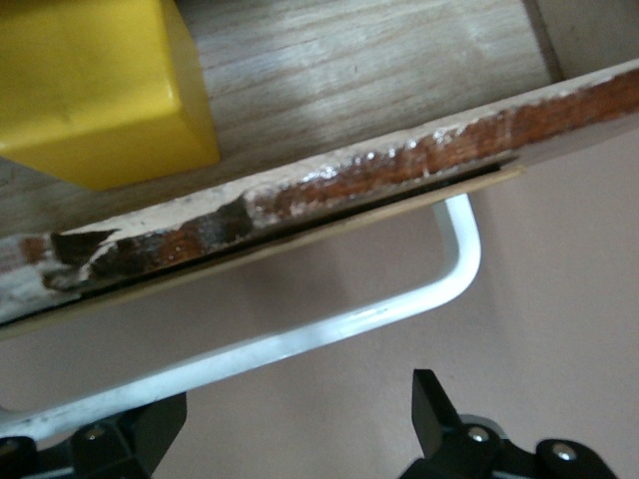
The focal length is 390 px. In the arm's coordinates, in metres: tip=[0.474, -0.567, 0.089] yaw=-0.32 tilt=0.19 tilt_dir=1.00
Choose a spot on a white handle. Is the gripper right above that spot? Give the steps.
White handle: at (301, 340)
Where the gripper would land: (301, 349)
Gap right in the picture ≈ 0.003 m
Gap up in the picture ≈ 0.027 m
Picture right, in the arm's axes = (cos(yaw), sin(yaw)) = (cos(-0.32), sin(-0.32)) = (0.949, -0.315)
Picture up, in the arm's axes = (-sin(yaw), cos(yaw)) = (0.315, 0.949)
Move = gap right × picture right + gap up × picture up = 0.003 × (0.949, -0.315) + 0.027 × (0.315, 0.949) = (0.011, 0.025) m
Target = tip + move = (0.474, -0.567) + (0.011, 0.025) = (0.485, -0.542) m
Distance to move = √(0.011² + 0.025²) = 0.027 m
Lined up (within 0.02 m)? 0.027 ≥ 0.02, so no
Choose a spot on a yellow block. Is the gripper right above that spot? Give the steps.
Yellow block: at (95, 90)
Where the gripper would land: (301, 349)
Gap right in the picture ≈ -0.070 m
Gap up in the picture ≈ 0.117 m
Picture right, in the arm's axes = (cos(yaw), sin(yaw)) = (cos(-0.32), sin(-0.32)) = (0.949, -0.315)
Picture up, in the arm's axes = (-sin(yaw), cos(yaw)) = (0.315, 0.949)
Move = gap right × picture right + gap up × picture up = -0.070 × (0.949, -0.315) + 0.117 × (0.315, 0.949) = (-0.030, 0.133) m
Target = tip + move = (0.474, -0.567) + (-0.030, 0.133) = (0.444, -0.434) m
Distance to move = √((-0.030)² + 0.133²) = 0.136 m
Lined up (within 0.02 m)? 0.136 ≥ 0.02, so no
